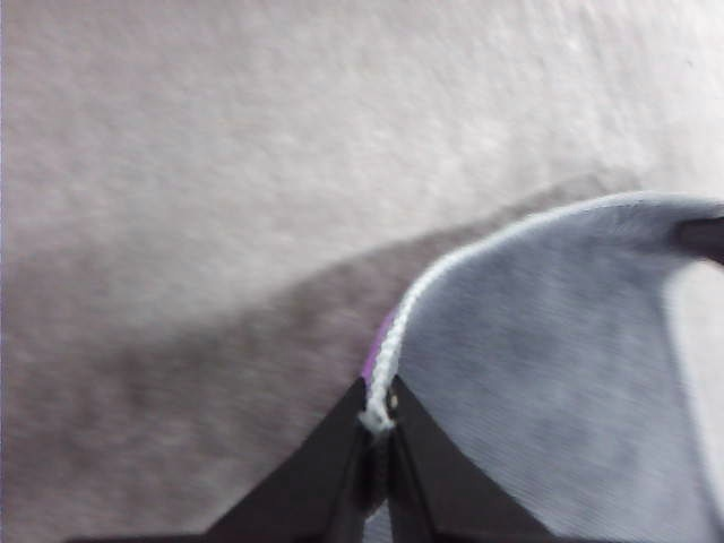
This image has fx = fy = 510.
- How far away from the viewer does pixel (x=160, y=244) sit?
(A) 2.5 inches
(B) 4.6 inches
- B
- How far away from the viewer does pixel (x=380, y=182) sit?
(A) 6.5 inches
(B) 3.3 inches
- A
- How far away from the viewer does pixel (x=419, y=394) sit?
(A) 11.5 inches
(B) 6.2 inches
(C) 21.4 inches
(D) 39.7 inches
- B
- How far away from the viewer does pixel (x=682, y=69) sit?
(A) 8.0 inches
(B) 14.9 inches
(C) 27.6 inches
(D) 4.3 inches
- B
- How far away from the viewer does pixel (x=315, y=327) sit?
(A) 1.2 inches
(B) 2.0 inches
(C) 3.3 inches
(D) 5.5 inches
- D
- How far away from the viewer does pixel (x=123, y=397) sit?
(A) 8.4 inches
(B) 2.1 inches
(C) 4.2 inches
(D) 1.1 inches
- C
